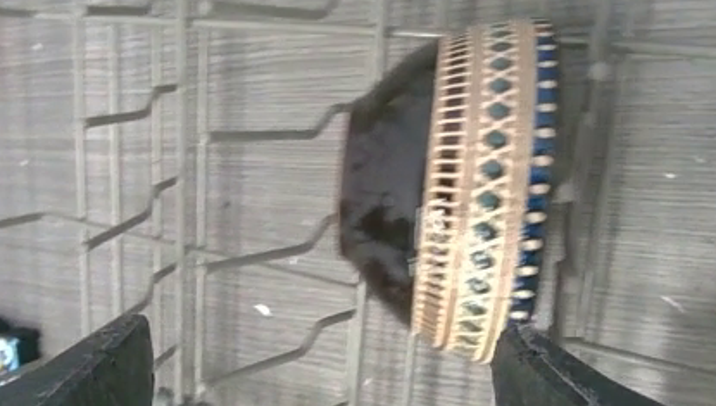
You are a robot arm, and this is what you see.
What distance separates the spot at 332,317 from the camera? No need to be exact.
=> 370 mm
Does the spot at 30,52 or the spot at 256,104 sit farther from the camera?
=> the spot at 30,52
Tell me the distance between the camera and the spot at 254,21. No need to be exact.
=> 368 mm
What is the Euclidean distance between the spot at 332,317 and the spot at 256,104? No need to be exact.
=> 113 mm
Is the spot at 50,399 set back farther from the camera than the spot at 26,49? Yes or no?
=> no
